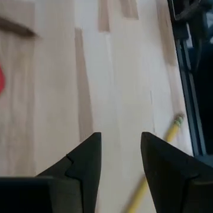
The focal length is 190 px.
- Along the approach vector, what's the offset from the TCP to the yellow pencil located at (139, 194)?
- Still 6.1 centimeters.
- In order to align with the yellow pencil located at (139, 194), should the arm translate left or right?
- Right, judging by the image.
